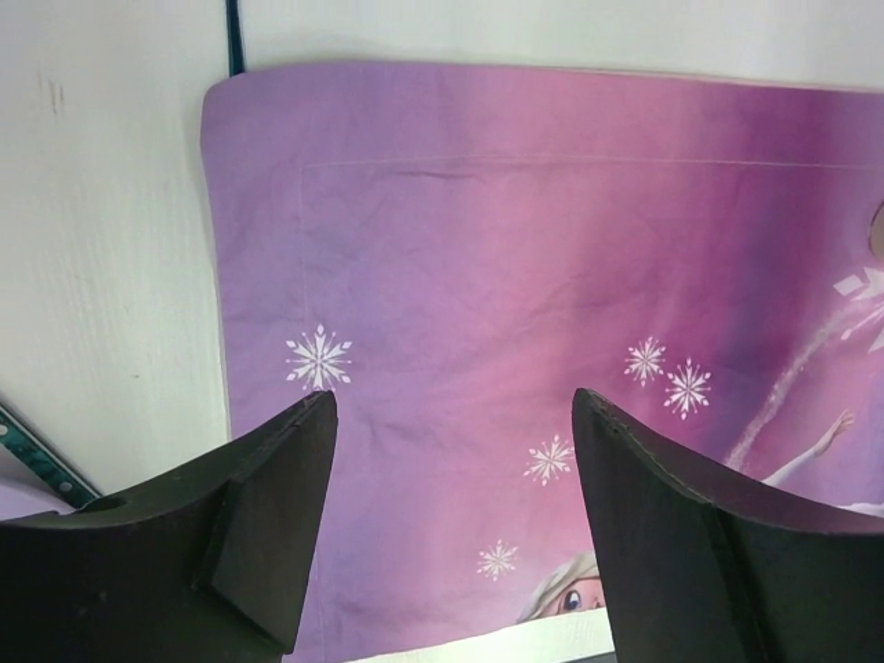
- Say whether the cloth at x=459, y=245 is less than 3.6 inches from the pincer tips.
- no
